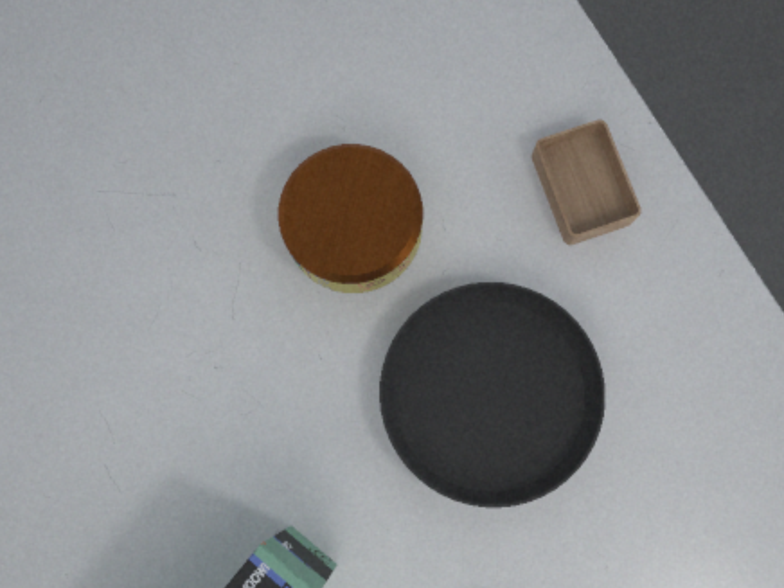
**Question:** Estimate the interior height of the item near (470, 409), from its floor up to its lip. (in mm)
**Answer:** About 16 mm.

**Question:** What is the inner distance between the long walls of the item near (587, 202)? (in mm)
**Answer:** About 43 mm.

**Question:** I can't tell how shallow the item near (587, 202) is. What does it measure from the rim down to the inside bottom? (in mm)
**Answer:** About 16 mm.

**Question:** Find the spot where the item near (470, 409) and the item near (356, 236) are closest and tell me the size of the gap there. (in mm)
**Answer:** About 25 mm.

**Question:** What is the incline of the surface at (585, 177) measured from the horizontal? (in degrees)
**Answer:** About 0°.

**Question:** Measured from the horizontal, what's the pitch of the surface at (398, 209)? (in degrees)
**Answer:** About 0°.

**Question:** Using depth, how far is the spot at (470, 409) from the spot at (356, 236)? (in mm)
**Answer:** About 122 mm.

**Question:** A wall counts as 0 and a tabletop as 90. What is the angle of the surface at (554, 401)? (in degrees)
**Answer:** About 90°.

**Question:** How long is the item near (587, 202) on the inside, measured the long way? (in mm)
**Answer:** About 62 mm.

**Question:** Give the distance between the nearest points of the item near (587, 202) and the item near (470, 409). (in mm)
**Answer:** About 41 mm.

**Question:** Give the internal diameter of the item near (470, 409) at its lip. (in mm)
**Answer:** About 127 mm.

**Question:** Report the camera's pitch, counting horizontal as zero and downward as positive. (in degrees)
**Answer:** About 78°.

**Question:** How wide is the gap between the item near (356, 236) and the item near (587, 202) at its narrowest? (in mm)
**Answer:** About 78 mm.

